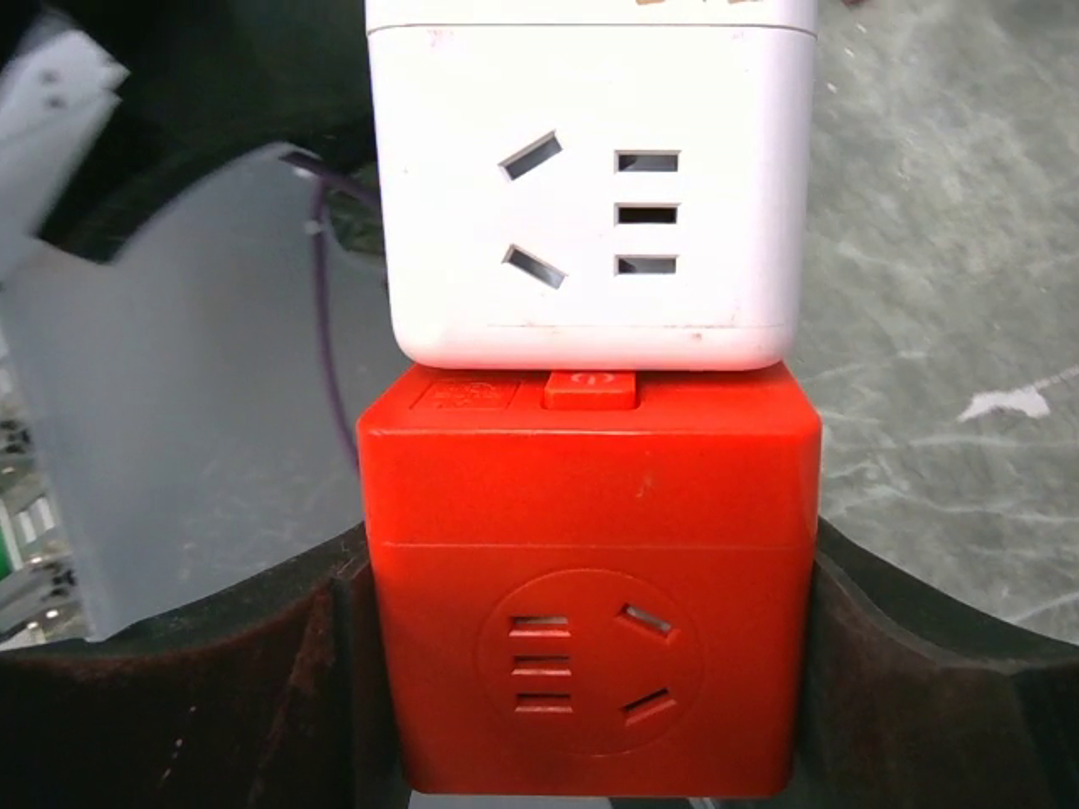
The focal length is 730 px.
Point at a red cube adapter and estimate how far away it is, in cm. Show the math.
Pixel: (589, 501)
Edges: (378, 581), (808, 581)
Size in pixels = 808 − 378 = 430 px
Real size ≈ 5.5 cm
Distance = focal length × real size / size in pixels = 730 × 5.5 / 430 = 9.3 cm
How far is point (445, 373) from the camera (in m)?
0.103
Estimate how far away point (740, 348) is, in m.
0.092
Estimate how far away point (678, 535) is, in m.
0.091
